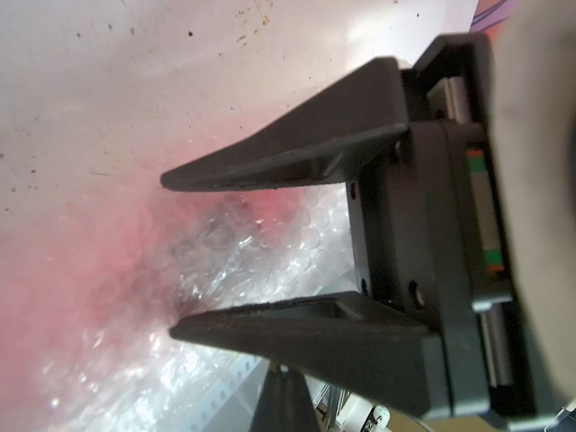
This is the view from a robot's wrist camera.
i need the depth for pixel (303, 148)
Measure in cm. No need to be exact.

Looks like 9 centimetres.

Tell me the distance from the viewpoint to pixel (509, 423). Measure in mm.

It's 74 millimetres away.

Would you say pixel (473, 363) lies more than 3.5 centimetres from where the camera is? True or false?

True.

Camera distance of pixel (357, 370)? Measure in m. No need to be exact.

Pixel (357, 370) sits about 0.08 metres away.

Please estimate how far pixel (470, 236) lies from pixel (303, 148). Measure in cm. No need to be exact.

Roughly 5 centimetres in a straight line.

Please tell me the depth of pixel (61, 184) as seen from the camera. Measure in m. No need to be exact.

I'd estimate 0.11 metres.

